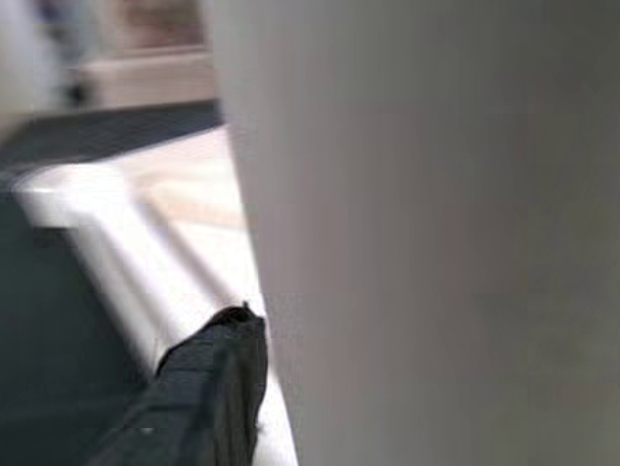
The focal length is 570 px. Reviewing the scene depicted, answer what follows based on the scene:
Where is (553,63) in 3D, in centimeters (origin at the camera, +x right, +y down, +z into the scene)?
(1.7, -1.2, 3.9)

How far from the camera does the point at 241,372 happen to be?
80mm

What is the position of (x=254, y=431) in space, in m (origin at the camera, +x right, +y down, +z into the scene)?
(-0.008, 0.030, 0.086)

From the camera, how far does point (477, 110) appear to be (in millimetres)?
41

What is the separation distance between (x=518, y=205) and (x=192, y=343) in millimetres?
55

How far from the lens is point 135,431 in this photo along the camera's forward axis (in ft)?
0.210

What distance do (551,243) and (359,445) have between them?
29mm

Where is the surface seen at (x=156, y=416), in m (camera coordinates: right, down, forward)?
(-0.018, 0.021, 0.066)

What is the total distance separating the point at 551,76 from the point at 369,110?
1.3 centimetres

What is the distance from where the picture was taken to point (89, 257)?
45.6 centimetres

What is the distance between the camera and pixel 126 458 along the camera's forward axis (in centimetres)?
6.1

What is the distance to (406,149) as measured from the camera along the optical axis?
4.4 centimetres

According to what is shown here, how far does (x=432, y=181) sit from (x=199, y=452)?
3.9cm

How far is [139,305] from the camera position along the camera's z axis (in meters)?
0.351

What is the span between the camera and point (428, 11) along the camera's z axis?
4.0 cm

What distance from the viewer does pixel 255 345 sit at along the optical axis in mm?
88
